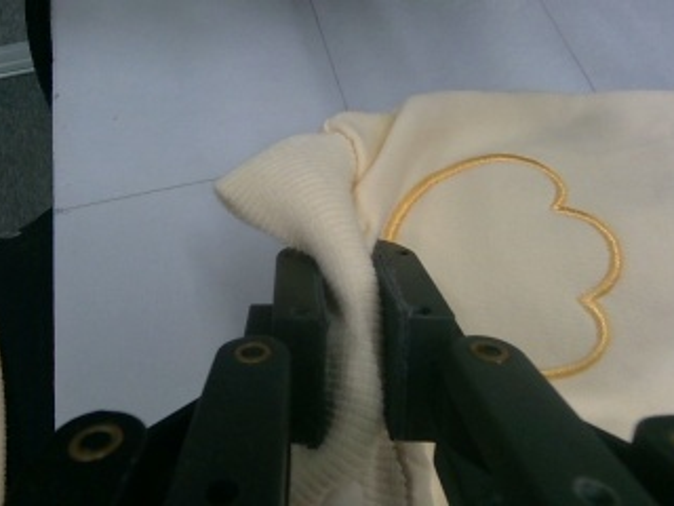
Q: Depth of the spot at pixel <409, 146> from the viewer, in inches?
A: Roughly 5.4 in
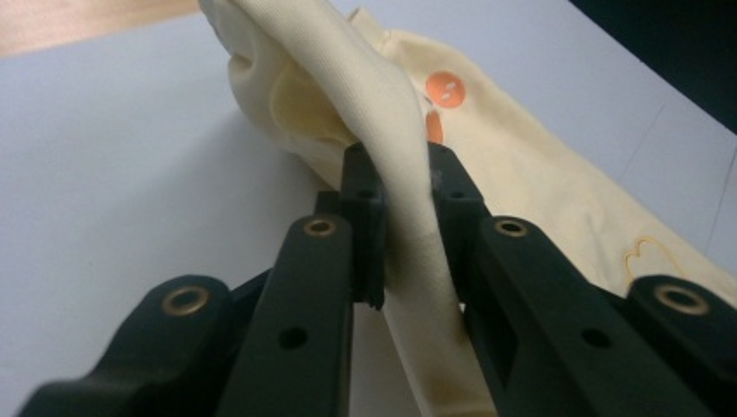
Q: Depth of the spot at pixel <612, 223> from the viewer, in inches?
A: Roughly 11.4 in
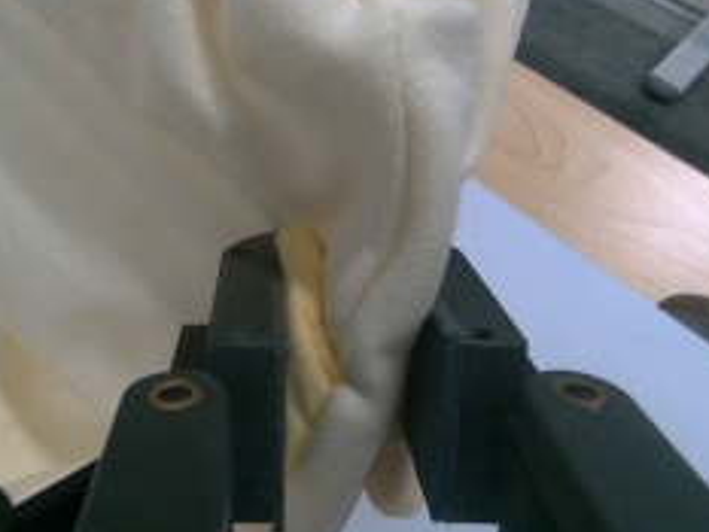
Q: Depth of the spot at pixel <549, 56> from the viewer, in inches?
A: Roughly 49.3 in
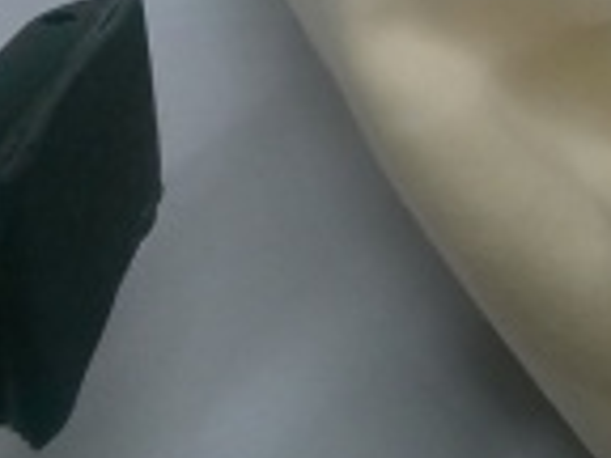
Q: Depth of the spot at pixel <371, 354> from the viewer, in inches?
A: Roughly 5.1 in
